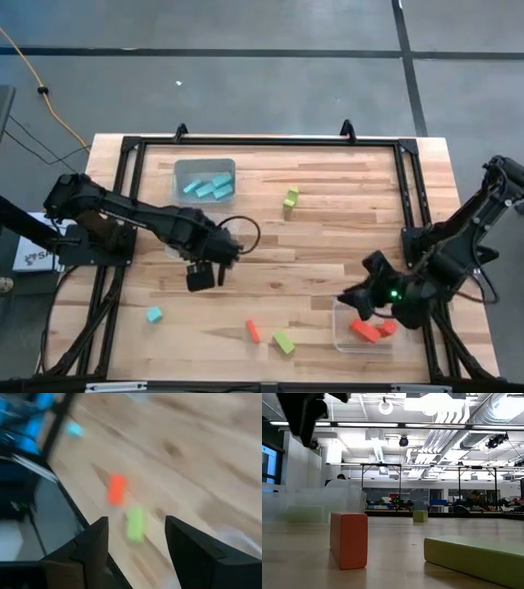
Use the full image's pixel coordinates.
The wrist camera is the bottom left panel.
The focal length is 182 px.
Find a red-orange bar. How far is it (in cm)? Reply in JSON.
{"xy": [117, 489], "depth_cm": 38.8}
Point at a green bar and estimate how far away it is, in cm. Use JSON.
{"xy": [135, 524], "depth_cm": 34.8}
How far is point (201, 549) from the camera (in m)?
0.067
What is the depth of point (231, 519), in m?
0.250
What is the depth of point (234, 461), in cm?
25.7
